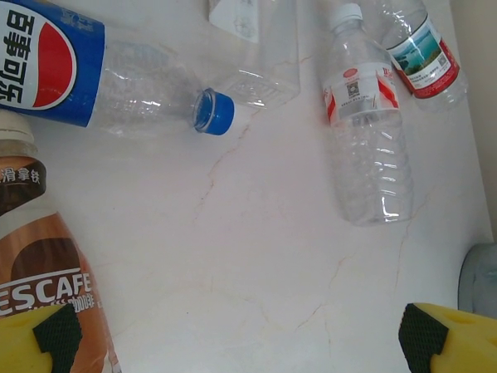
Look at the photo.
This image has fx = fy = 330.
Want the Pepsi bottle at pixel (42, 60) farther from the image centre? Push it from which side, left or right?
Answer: right
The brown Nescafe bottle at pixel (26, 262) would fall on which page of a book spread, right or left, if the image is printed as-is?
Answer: left
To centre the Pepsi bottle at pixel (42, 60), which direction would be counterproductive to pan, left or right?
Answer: right
